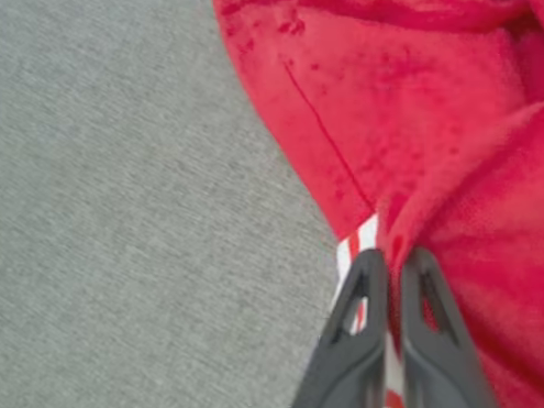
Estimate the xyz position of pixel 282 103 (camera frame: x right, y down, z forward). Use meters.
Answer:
(0.004, -0.032, 0.176)

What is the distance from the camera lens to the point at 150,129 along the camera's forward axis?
19.9cm

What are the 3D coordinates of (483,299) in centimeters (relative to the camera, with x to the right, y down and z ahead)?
(5.1, 2.3, 12.4)

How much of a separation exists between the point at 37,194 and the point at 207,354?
0.295ft

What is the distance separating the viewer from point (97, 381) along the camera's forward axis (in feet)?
0.612

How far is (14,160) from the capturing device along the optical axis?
220 mm

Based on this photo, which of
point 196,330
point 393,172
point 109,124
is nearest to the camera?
point 393,172

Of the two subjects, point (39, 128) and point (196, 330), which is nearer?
point (196, 330)

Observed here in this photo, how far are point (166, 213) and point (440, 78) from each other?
0.098 metres

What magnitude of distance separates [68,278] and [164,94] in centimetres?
7.1

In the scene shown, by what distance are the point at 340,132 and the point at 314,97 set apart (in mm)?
15

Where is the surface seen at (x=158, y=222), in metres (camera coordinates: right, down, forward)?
(-0.036, 0.006, 0.188)

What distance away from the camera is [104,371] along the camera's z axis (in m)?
0.186

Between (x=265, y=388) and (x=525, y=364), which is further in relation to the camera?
(x=265, y=388)

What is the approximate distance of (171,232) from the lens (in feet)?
0.608

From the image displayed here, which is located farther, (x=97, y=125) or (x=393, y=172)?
(x=97, y=125)

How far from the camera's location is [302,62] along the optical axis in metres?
0.175

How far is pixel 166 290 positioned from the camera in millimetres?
181

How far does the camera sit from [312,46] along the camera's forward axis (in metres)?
0.175

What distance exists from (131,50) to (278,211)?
88 millimetres

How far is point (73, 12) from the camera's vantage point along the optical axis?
228 mm

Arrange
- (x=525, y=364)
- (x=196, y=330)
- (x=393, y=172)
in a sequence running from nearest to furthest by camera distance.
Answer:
(x=525, y=364)
(x=393, y=172)
(x=196, y=330)
